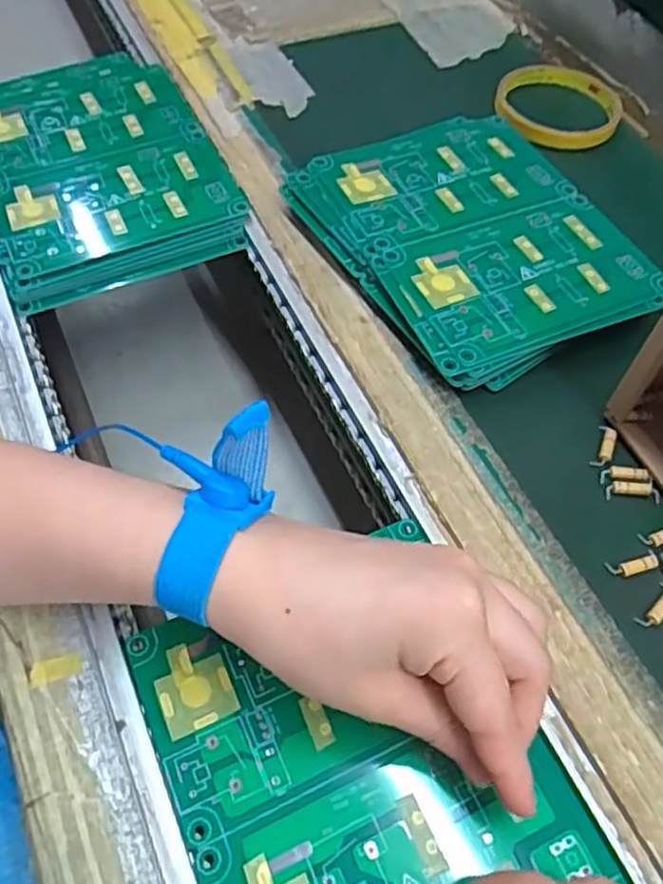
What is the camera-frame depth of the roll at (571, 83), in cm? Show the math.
Edges: (496, 90), (622, 118)
Physical span parallel to the image plane ≈ 8.8 cm
Span in the image = √((622 - 496)² + (118 - 90)²) = 129 px
Focal length ≈ 710 px
Depth = focal length × physical span / span in the image = 710 × 8.8 / 129 = 48.4 cm
